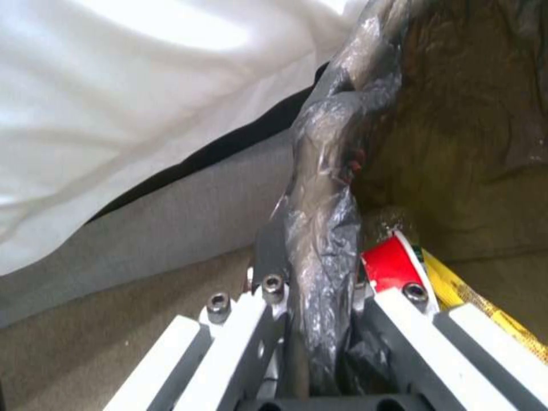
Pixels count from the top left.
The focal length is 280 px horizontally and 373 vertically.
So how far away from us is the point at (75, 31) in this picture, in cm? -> About 15.4cm from the camera.
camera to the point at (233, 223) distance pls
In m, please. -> Approximately 0.415m.
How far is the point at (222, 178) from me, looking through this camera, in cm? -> The point at (222, 178) sits about 35.9cm away.
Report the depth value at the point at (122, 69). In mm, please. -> Roughly 177mm.
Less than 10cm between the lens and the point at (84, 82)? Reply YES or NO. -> NO
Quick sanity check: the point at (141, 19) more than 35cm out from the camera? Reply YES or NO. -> NO
